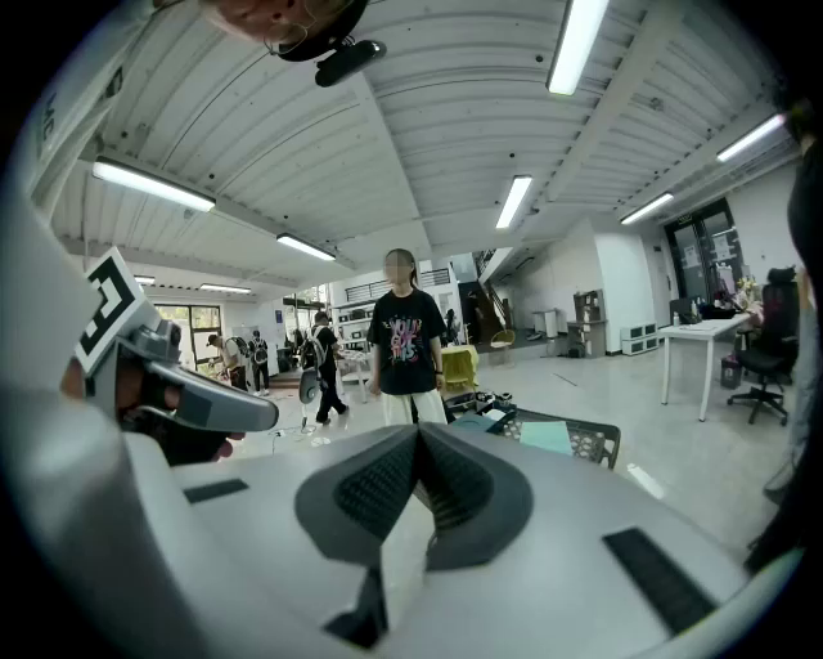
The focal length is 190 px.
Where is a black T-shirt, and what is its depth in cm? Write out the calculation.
Pixel: (409, 339)
Edges: (406, 296), (406, 394)
Apparent size = 394 - 296 = 98 px
Physical size ≈ 60.9 cm
Distance from the camera = focal length * physical size / apparent size = 190 * 60.9 / 98 = 118.1 cm
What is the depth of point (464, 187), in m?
2.352
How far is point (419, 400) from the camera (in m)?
1.206
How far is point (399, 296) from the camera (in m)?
1.205
